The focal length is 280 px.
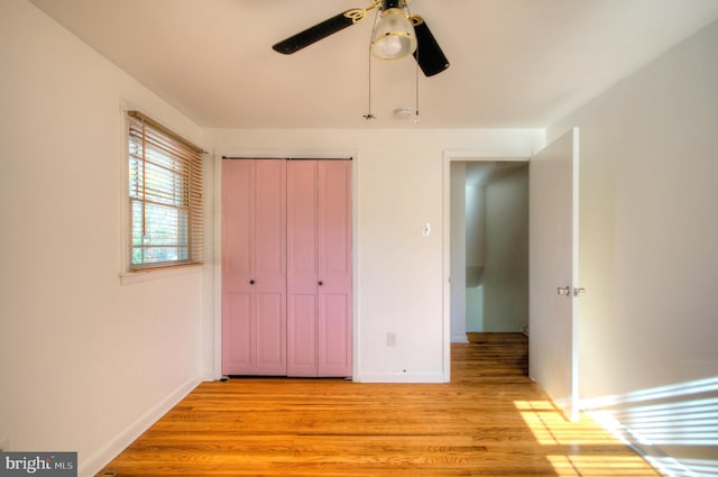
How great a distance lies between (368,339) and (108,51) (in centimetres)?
271

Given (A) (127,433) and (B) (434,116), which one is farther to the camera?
(B) (434,116)

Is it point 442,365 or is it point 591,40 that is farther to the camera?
point 442,365

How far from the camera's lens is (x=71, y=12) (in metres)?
1.31

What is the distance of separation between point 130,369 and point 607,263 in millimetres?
3246

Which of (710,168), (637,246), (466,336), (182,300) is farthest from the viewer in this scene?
(466,336)

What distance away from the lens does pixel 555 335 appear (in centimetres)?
216

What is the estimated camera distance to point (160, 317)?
2084mm

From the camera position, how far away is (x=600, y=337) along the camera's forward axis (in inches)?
78.4

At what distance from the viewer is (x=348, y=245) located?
2645 millimetres

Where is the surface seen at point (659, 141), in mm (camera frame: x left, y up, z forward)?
(-1687, 542, 1579)

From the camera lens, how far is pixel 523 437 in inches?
73.0

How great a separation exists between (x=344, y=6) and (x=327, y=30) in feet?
0.92

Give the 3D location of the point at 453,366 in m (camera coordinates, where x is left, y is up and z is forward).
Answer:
(-0.98, -1.32, 2.91)

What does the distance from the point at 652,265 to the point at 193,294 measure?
332 centimetres

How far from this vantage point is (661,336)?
1.58m

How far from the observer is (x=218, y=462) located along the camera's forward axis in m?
1.64

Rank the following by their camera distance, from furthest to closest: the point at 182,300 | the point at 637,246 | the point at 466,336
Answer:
the point at 466,336 → the point at 182,300 → the point at 637,246

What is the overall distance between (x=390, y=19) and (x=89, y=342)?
2141mm

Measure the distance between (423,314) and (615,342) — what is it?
1.34 meters

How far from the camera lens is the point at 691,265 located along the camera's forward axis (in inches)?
56.2

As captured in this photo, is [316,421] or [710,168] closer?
[710,168]

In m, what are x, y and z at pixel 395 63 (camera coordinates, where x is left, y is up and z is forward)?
(-0.22, 1.04, 1.67)
